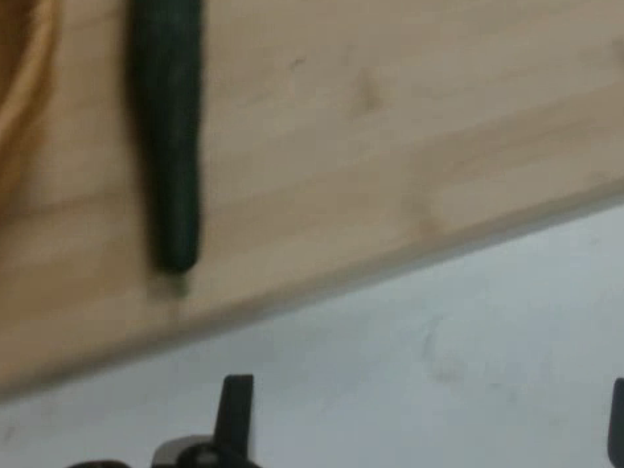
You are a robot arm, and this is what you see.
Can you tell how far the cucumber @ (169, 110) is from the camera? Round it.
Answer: 0.36m
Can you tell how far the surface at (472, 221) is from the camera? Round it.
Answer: 0.36m
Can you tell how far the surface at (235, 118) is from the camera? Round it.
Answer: 0.38m
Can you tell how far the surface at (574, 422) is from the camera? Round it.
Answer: 0.33m
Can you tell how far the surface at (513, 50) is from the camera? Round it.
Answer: 0.39m
